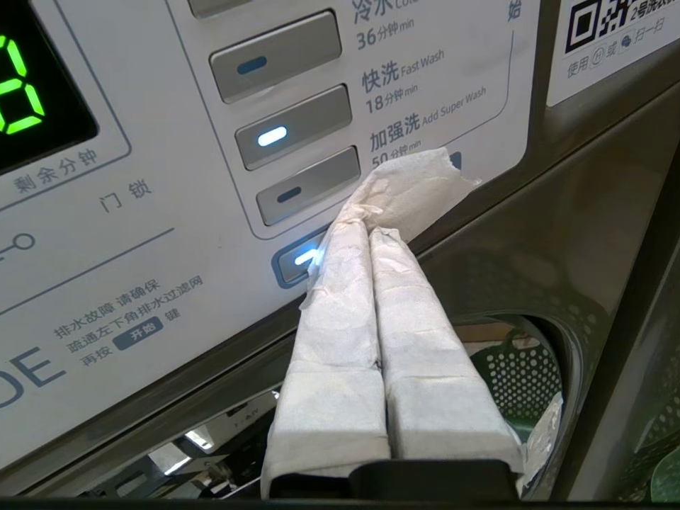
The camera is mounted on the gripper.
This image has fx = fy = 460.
viewer distance to the lit button near (295, 259): 12.2 centimetres
direct distance point (448, 276)–the lit button near (295, 259): 7.8 centimetres
distance from camera to point (98, 335): 10.0 centimetres
estimated depth of point (144, 369): 11.2 centimetres
farther target (point (115, 37), point (278, 183)): point (278, 183)
point (562, 66) camera depth: 15.7 centimetres
nearest to cam (point (448, 276)|point (422, 314)): point (422, 314)
